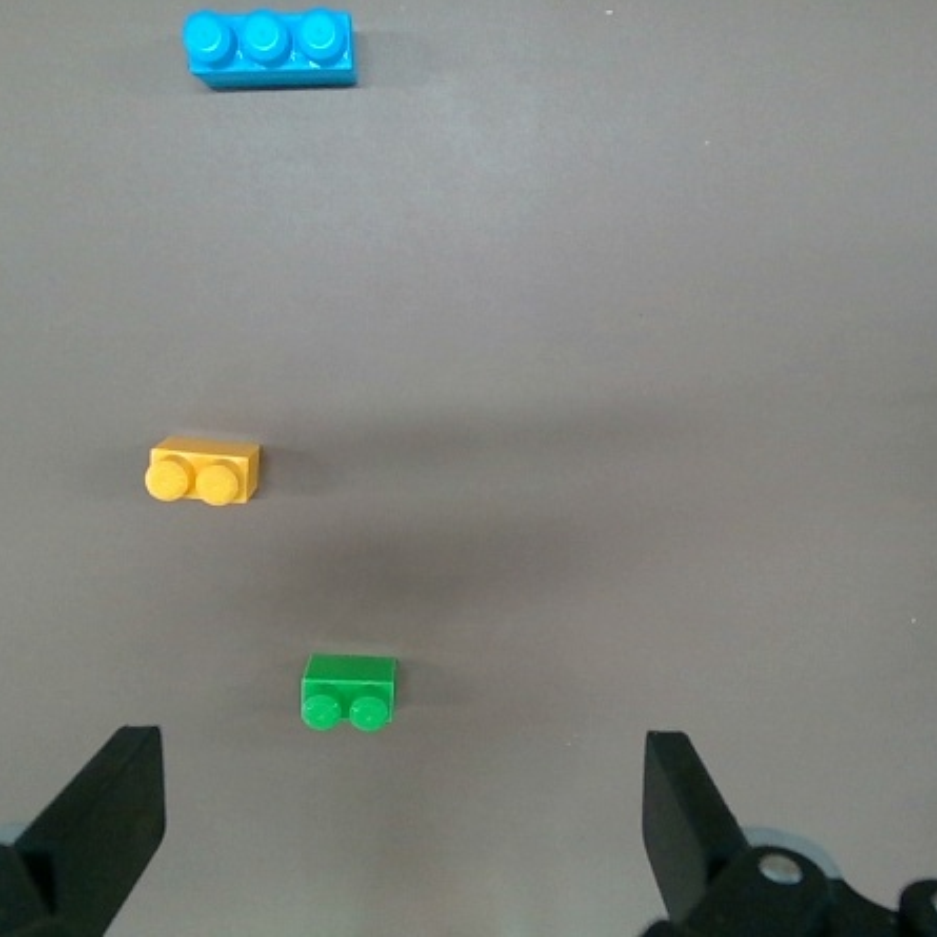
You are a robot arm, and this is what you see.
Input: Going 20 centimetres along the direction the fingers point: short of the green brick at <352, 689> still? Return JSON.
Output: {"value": true}
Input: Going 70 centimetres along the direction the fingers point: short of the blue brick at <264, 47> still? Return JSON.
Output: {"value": false}
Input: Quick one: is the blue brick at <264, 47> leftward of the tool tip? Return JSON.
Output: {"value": true}
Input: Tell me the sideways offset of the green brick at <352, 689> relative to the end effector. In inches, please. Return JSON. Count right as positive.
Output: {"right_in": -2.5}
